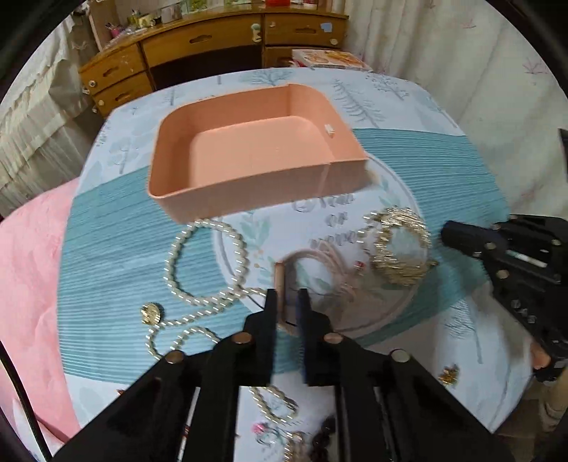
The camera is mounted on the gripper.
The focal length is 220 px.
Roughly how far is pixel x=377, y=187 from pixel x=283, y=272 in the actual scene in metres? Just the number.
0.133
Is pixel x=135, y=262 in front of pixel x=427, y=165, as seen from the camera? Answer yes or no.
Yes
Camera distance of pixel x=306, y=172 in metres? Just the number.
0.159
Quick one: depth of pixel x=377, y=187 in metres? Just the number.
0.205
